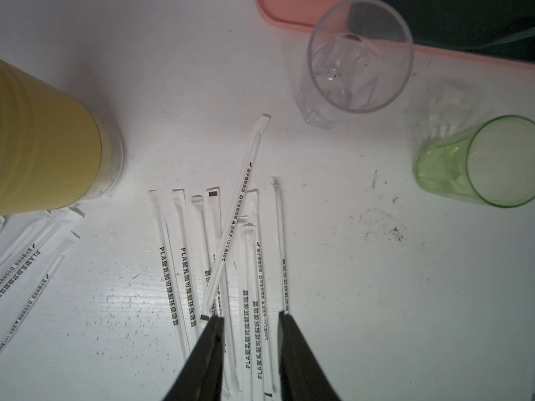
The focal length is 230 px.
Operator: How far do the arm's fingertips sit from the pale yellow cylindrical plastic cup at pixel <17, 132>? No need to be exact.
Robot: The distance separating the pale yellow cylindrical plastic cup at pixel <17, 132> from the fingertips is 7in.
